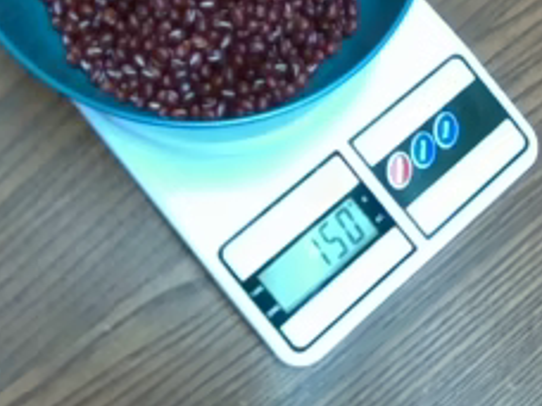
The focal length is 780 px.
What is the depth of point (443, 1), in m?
0.39
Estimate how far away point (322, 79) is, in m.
0.31
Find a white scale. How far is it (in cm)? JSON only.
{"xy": [319, 203], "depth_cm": 32.9}
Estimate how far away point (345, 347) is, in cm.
33.3
